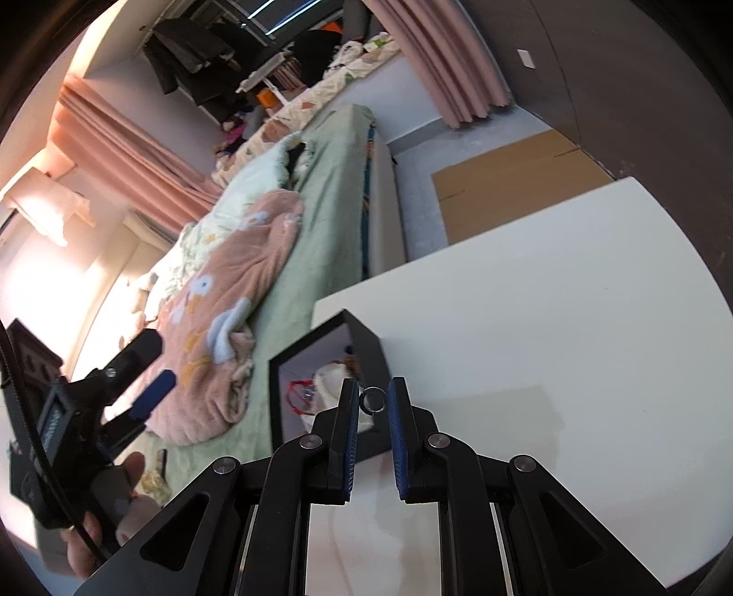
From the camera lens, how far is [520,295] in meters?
0.220

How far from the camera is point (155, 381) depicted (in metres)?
0.189

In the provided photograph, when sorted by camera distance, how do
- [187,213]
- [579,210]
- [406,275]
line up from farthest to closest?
[187,213]
[406,275]
[579,210]

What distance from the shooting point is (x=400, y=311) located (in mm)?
291

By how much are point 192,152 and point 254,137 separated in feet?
2.172

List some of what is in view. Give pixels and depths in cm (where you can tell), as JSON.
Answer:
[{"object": "small silver ring", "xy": [374, 400]}, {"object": "box", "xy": [367, 344], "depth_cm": 24.3}]

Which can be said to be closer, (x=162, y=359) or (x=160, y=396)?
(x=160, y=396)

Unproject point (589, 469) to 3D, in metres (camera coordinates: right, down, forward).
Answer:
(0.143, 0.101, 0.123)

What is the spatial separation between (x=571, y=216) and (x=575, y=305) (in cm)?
10.4

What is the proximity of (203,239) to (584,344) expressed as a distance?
110.4 cm

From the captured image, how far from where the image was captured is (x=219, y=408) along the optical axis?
0.351m

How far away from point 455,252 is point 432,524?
258 mm

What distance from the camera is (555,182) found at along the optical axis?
0.759 metres

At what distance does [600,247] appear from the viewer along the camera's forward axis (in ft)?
0.605

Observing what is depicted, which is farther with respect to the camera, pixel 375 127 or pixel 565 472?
pixel 375 127

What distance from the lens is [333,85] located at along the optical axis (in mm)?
1158

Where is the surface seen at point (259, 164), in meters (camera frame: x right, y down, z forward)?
(-0.376, -0.508, 0.803)

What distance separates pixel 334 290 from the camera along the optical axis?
1.498 ft
